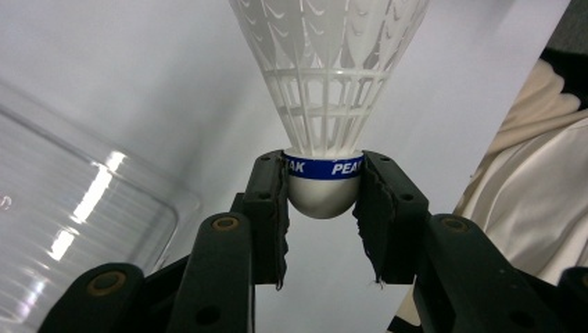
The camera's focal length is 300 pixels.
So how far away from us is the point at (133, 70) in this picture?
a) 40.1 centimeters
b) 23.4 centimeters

b

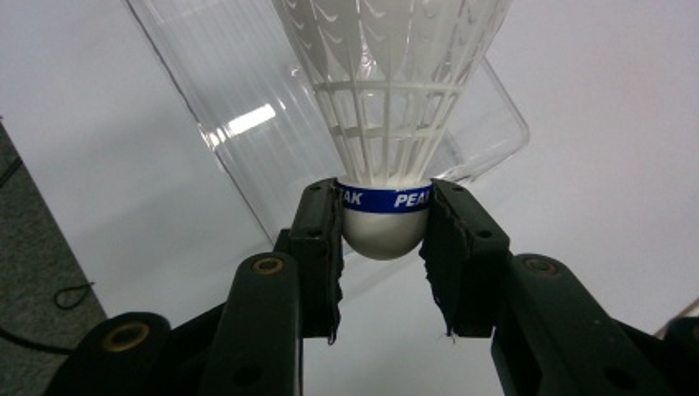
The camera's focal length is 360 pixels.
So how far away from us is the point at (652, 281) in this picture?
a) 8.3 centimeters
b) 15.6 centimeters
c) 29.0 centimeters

c

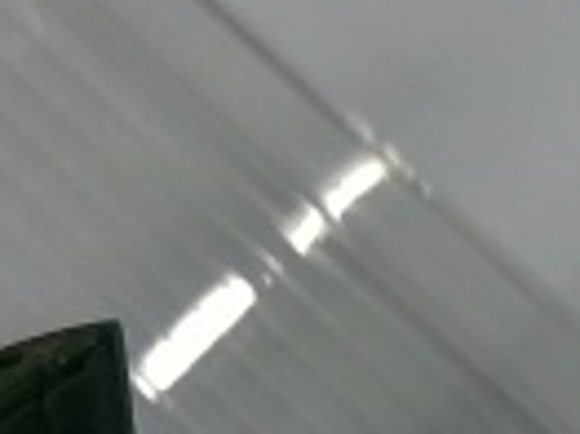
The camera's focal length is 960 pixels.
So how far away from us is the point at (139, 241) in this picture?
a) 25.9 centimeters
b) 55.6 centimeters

a

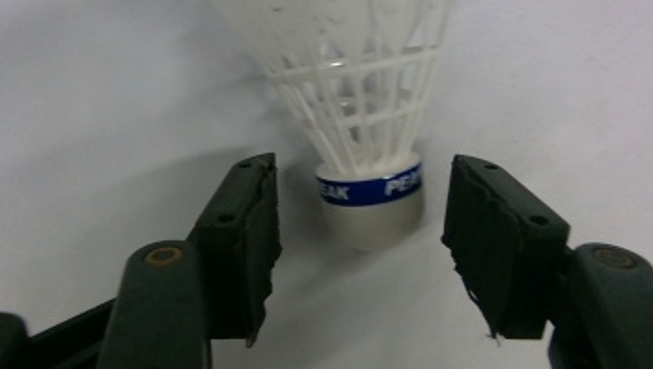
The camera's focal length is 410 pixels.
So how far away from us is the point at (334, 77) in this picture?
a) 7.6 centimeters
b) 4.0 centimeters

a

